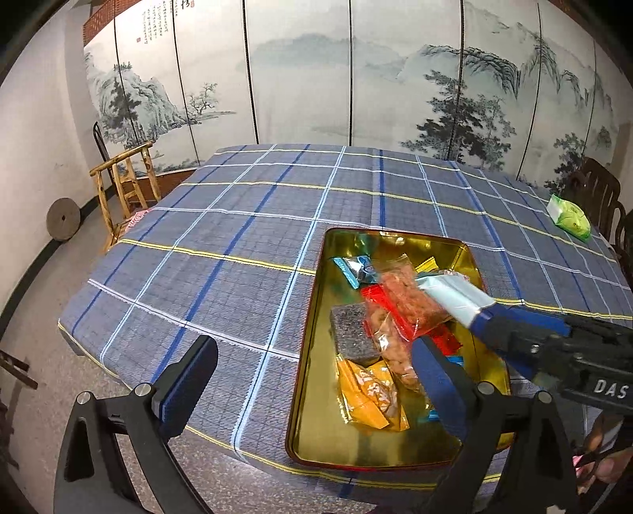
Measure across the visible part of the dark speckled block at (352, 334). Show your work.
Real span ~ 3.0 cm
Endpoints: (334, 341), (367, 330)
Span in pixels = sqrt((367 - 334)**2 + (341 - 330)**2) = 35 px
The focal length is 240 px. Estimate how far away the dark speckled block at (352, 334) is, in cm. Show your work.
Depth = focal length * real span / span in pixels = 240 * 3.0 / 35 = 20.6 cm
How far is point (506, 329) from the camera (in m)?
0.110
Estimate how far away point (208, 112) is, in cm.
110.0
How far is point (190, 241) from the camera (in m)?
0.353
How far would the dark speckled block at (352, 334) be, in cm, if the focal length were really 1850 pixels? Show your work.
Depth = focal length * real span / span in pixels = 1850 * 3.0 / 35 = 158.6 cm
